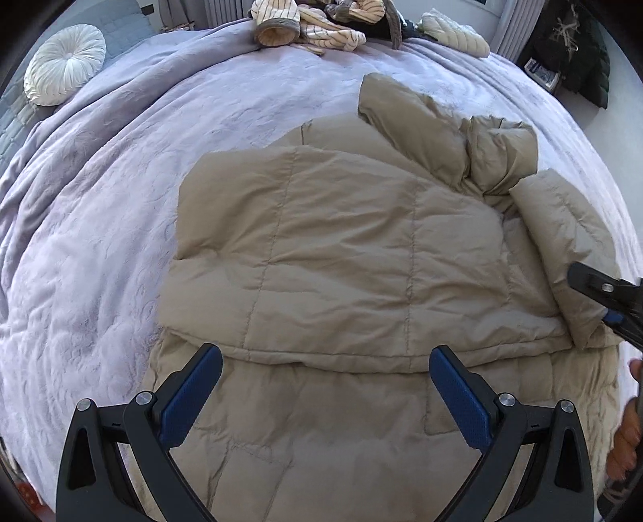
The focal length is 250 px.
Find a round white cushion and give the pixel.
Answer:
(64,64)

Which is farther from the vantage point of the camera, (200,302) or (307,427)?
(200,302)

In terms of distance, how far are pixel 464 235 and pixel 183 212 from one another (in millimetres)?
242

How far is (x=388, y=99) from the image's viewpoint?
7.51 inches

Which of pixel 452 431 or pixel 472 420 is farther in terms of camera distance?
pixel 452 431

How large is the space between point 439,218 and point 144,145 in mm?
407

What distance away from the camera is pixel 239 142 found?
0.250m

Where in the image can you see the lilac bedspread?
(100, 240)

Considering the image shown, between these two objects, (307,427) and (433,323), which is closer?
(307,427)

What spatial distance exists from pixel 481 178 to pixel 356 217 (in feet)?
0.457

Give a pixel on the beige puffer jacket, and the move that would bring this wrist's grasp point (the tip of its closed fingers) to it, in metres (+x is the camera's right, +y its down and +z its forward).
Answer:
(342,249), offset (0.013, -0.052, 0.046)

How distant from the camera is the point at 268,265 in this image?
0.549ft

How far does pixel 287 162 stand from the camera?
18.4 cm

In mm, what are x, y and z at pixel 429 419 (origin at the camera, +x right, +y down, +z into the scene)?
(69, 96, 134)

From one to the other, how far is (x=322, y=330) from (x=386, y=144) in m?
0.163

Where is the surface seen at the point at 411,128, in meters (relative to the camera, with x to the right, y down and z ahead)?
(0.077, -0.129, 0.184)

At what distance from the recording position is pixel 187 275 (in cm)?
15.9

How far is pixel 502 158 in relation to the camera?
18.5 cm

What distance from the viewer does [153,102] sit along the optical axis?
0.300 m

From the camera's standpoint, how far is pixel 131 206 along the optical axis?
0.222 metres
